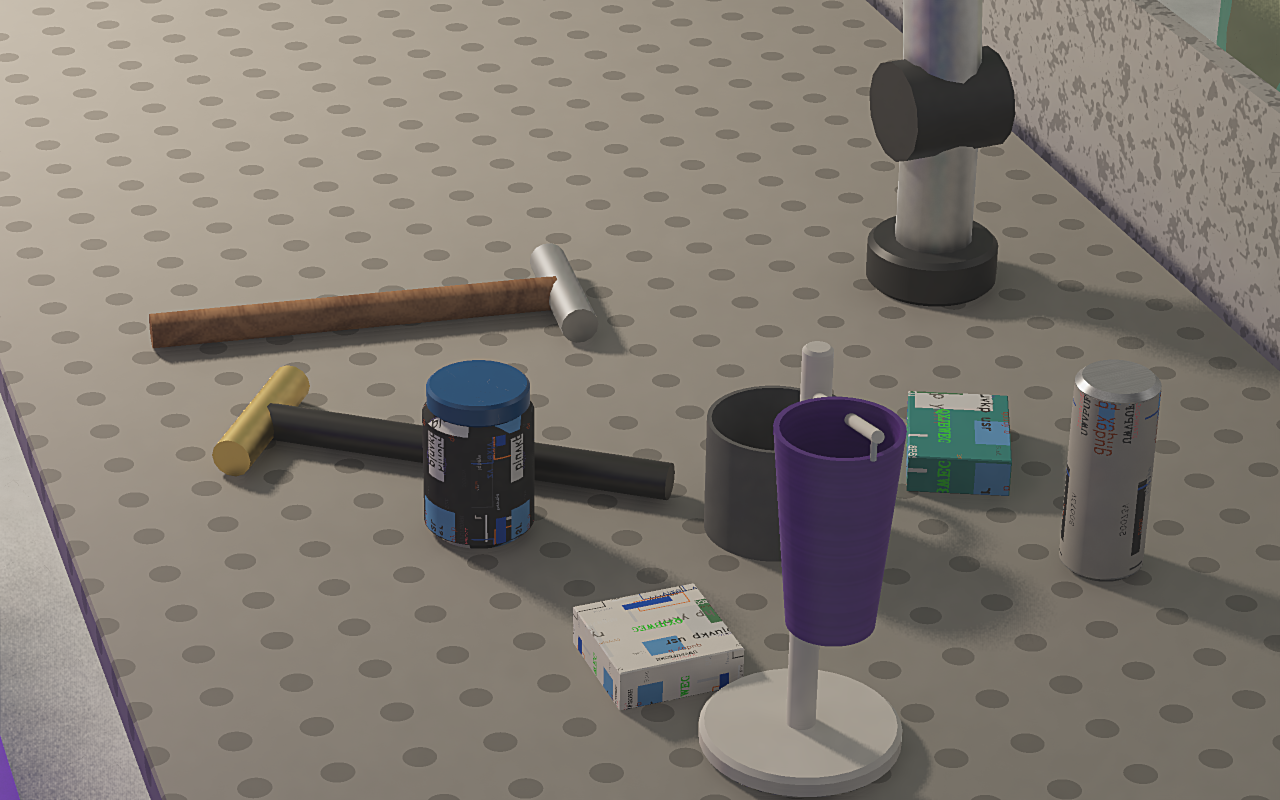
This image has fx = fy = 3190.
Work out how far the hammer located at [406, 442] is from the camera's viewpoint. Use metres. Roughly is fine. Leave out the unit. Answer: 2.1
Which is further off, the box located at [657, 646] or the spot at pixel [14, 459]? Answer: spot at pixel [14, 459]
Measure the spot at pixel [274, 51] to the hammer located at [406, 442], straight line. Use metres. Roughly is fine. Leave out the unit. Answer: 0.7
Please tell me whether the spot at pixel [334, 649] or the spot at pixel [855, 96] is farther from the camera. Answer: spot at pixel [855, 96]
